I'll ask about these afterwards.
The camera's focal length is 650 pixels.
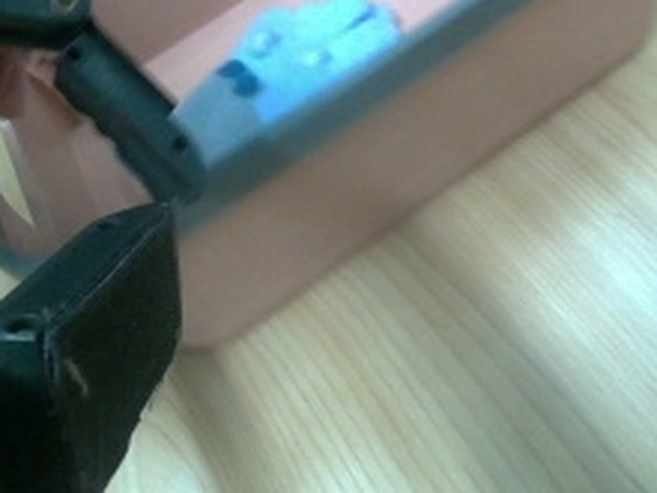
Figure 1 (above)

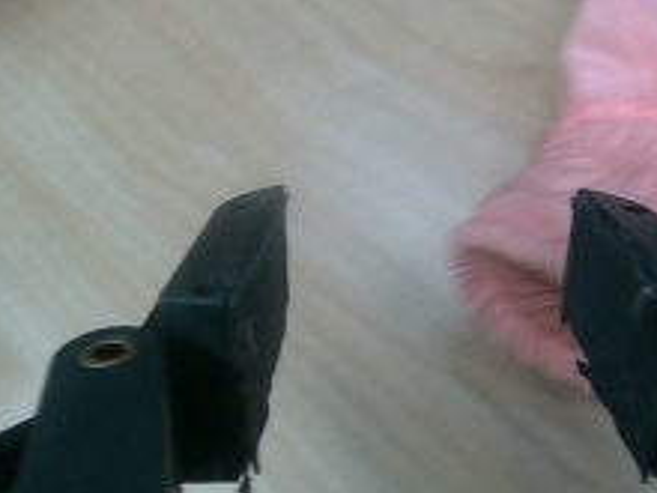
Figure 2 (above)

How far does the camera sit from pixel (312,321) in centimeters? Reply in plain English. The estimated depth of pixel (312,321) from the camera is 18.6 cm.
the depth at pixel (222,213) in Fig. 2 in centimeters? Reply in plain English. The depth of pixel (222,213) in Fig. 2 is 9.5 cm.
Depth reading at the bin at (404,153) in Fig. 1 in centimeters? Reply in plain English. The camera's distance to the bin at (404,153) in Fig. 1 comes out to 21.8 cm.
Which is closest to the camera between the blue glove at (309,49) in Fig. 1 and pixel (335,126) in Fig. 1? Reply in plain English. Of pixel (335,126) in Fig. 1 and the blue glove at (309,49) in Fig. 1, the one nearer the lens is pixel (335,126) in Fig. 1.
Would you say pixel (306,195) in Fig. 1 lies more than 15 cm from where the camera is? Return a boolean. true
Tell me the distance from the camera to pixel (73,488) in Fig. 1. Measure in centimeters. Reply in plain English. The z-distance from the camera to pixel (73,488) in Fig. 1 is 7.0 cm.
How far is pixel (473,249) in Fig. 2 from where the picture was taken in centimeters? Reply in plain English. From the lens, pixel (473,249) in Fig. 2 is about 15.0 cm away.
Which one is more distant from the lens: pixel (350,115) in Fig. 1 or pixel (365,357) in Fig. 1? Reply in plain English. Seen from the camera, of pixel (350,115) in Fig. 1 and pixel (365,357) in Fig. 1 the further one is pixel (365,357) in Fig. 1.
